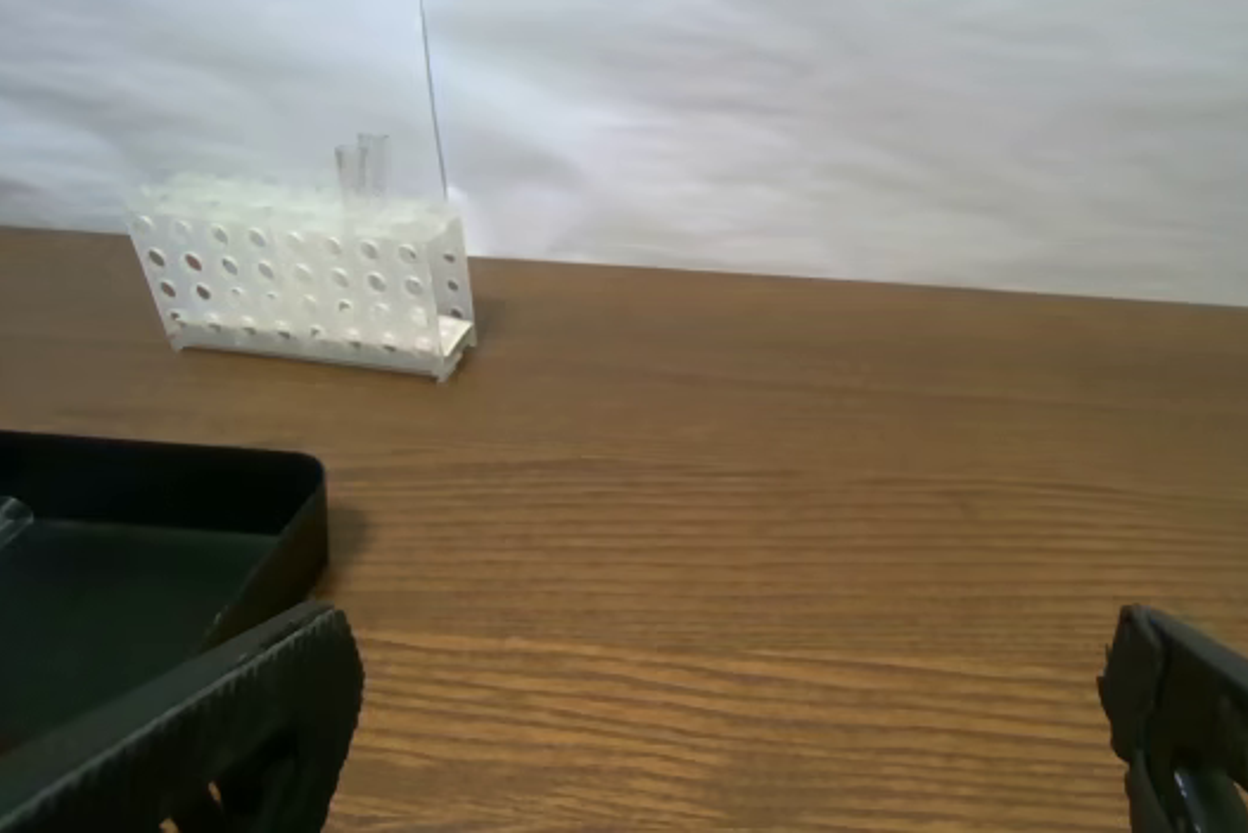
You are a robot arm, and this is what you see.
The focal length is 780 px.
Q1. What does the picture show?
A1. It shows a gripper over a wooden table with a white tube rack and a dark tray on the left.

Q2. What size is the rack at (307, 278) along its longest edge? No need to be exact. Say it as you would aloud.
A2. Eighteen centimetres

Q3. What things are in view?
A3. A white rack with clear tubes, a dark tray with a clear object in it, a wooden table, a pale backdrop and two gripper fingers.

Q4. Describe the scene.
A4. A brown wood-grain table stands in front of a pale, wrinkled backdrop. A white perforated rack holding clear tubes sits toward the back left, with a dark open tray nearer on the left. Two dark gripper fingers reach in from the lower corners.

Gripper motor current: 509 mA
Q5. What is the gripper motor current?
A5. 509 mA

